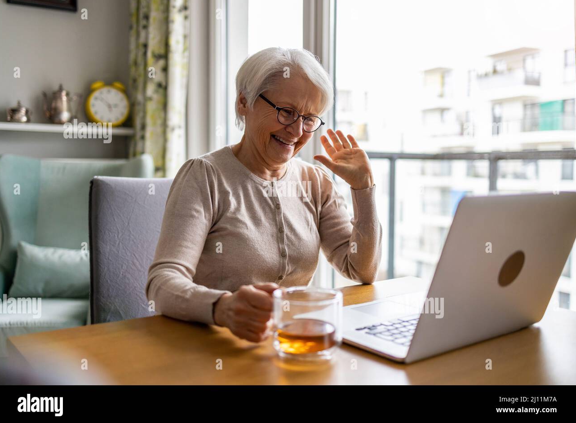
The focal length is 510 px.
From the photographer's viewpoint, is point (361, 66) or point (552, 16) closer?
point (552, 16)

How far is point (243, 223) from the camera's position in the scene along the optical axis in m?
1.26

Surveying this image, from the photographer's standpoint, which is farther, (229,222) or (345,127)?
(345,127)

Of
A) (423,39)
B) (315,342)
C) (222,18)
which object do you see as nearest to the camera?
(315,342)

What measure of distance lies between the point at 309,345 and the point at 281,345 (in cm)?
4

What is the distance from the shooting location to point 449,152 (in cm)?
203

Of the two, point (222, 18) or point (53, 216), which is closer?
point (53, 216)

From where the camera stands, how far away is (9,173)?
92.2 inches

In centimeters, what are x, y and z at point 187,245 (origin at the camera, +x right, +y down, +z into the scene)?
(-22, 7, 111)

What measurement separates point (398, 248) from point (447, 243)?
6.39ft

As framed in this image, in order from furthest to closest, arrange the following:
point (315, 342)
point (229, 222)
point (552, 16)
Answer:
point (552, 16) > point (229, 222) > point (315, 342)

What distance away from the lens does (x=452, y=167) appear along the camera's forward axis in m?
2.13

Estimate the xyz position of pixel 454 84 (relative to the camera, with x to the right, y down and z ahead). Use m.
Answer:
(0.64, -0.49, 1.97)

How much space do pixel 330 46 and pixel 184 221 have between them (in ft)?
4.56

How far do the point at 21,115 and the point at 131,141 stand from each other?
0.64 metres

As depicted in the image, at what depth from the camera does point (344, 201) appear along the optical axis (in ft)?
5.05

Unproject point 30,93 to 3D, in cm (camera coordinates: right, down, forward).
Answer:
(-153, -70, 304)

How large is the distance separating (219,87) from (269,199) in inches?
70.5

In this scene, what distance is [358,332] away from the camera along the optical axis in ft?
2.83

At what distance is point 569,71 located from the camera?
1535 mm

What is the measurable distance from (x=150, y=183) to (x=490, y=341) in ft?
3.46

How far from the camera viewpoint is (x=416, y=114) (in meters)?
2.19

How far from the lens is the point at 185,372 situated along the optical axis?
0.71m
